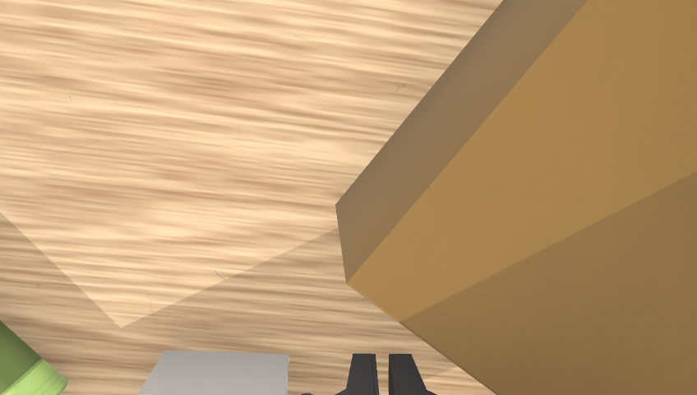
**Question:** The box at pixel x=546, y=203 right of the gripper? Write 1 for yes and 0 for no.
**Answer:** 1

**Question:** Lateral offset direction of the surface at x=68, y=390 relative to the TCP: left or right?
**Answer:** left

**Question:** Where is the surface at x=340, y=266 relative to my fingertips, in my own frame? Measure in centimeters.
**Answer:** left: 1.5, then up: 3.7, then forward: 0.9

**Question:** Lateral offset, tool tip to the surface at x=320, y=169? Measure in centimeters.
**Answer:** left: 2.2

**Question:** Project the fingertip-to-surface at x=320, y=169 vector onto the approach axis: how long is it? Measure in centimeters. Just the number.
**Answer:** 0.5

